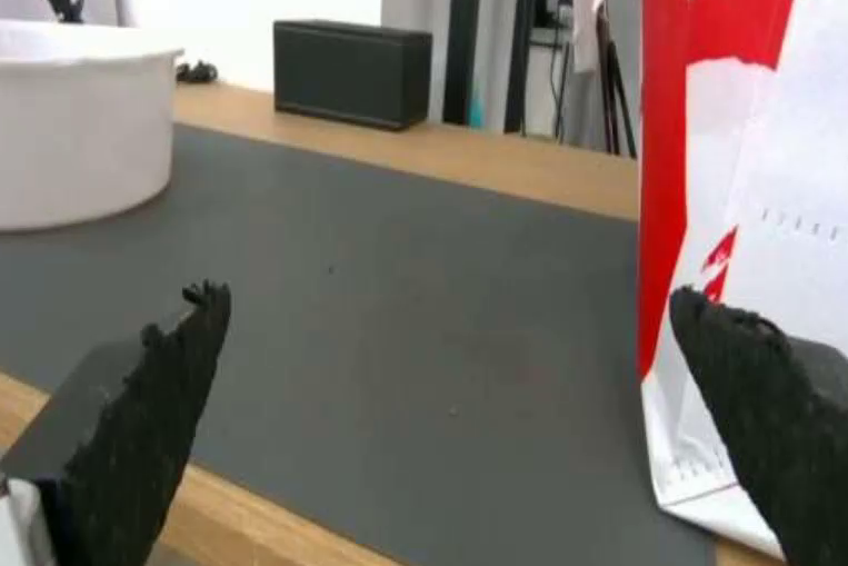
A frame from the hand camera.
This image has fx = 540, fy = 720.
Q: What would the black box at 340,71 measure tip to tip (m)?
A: ~0.224 m
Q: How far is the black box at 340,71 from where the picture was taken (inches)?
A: ~29.5 in
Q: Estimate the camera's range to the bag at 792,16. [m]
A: ~0.182 m
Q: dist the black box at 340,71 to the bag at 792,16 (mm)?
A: ~635 mm
